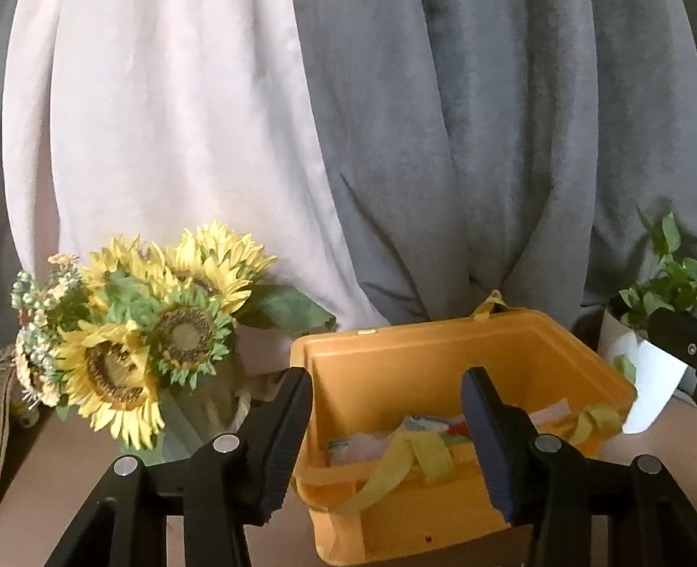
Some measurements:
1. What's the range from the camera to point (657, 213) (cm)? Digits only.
33.1
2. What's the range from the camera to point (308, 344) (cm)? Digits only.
36.0
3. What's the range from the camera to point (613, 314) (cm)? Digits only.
34.0
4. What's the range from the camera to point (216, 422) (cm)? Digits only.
30.2
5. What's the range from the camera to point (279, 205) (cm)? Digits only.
37.5
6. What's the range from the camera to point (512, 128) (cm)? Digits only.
36.9
